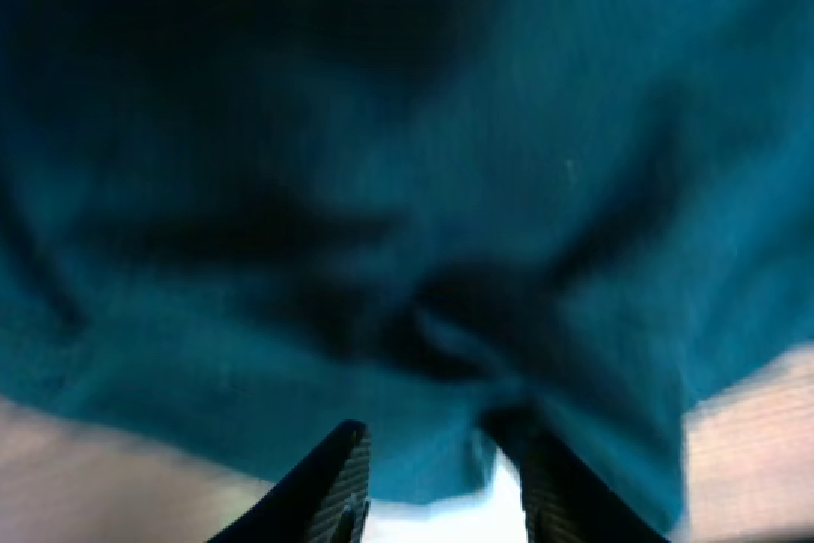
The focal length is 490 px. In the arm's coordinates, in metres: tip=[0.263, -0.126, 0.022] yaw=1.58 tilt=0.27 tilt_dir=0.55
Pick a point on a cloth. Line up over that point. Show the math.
Cloth: pixel (406, 216)
Spot straight below the gripper: (427, 324)
Offset right in the image ≈ -0.004 m
Offset up in the image ≈ 0.033 m
Image right, in the arm's axes = (cos(yaw), sin(yaw)) = (cos(1.58), sin(1.58)) = (-0.009, 1.000)
Image up, in the arm's axes = (-sin(yaw), cos(yaw)) = (-1.000, -0.009)
Move = offset right · image right + offset up · image up = -0.004 · (-0.009, 1.000) + 0.033 · (-1.000, -0.009) = (-0.033, -0.004) m
Target = tip + move = (0.263, -0.126) + (-0.033, -0.004) = (0.230, -0.130) m
Distance to move = √((-0.033)² + (-0.004)²) = 0.033 m
Lined up before the move (within 0.02 m)? 0.033 ≥ 0.02, so no
